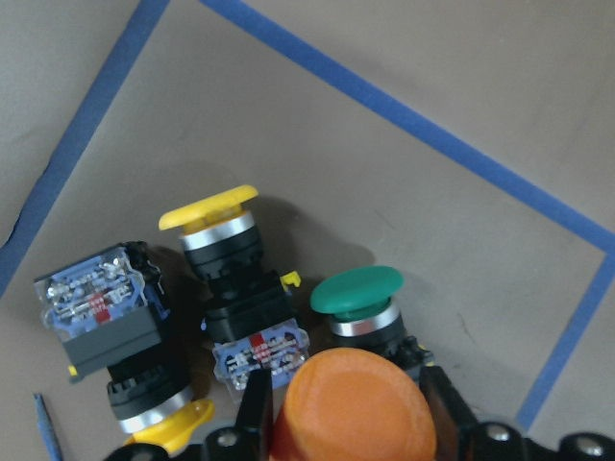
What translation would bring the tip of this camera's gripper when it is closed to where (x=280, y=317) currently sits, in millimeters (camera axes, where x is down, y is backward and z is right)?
(-25, -8, -24)

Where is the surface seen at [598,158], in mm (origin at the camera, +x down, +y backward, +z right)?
(-35, -212, 138)

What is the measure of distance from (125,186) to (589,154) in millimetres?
212

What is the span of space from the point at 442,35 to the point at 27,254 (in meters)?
0.201

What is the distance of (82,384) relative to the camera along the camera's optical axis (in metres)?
0.188

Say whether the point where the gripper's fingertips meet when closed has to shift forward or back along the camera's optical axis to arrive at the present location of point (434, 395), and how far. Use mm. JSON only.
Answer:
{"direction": "back", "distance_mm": 22}

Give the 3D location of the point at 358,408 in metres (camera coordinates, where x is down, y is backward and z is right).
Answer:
(0.053, -0.135, 0.015)

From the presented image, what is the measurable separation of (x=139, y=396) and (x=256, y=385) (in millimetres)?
49

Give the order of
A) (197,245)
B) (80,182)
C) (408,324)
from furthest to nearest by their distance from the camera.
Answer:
(408,324) → (80,182) → (197,245)

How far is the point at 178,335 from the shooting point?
18.6 centimetres

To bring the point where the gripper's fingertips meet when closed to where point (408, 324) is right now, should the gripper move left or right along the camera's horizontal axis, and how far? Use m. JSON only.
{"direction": "right", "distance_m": 0.033}

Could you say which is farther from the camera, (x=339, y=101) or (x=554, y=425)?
(x=554, y=425)

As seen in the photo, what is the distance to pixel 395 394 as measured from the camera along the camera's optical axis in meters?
0.139

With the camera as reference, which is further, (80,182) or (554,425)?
(554,425)

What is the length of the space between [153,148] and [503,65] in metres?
0.160

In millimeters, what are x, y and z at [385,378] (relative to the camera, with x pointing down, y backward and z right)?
(47, -143, 24)

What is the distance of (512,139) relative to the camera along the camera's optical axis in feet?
0.677

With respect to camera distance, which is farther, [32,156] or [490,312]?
[490,312]

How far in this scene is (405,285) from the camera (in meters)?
0.204

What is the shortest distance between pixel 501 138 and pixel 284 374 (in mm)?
142

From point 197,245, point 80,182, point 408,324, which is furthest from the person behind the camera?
point 408,324

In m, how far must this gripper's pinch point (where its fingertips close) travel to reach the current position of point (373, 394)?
0.024

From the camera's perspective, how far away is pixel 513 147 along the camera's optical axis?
0.207m

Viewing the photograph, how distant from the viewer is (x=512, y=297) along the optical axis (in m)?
0.210

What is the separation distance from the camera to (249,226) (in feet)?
0.550

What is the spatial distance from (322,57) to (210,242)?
0.096 meters

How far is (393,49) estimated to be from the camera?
0.197m
